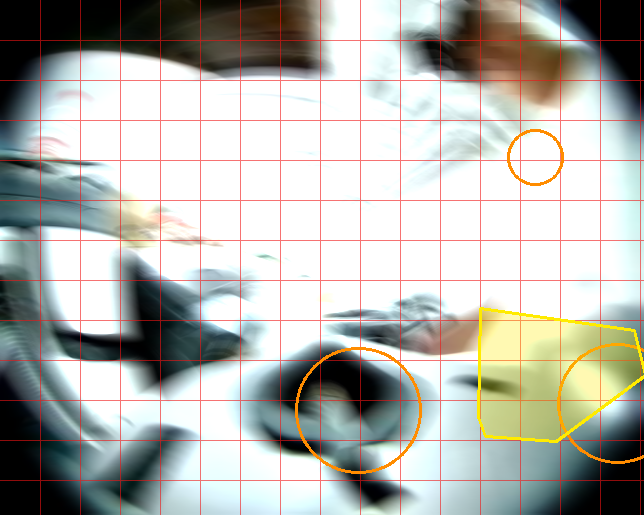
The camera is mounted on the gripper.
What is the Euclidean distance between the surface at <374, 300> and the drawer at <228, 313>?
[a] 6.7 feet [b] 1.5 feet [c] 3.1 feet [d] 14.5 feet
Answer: a
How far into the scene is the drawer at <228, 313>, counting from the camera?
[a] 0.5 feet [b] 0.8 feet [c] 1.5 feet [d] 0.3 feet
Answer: c
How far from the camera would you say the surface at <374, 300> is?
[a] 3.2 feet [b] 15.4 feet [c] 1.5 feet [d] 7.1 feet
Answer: d
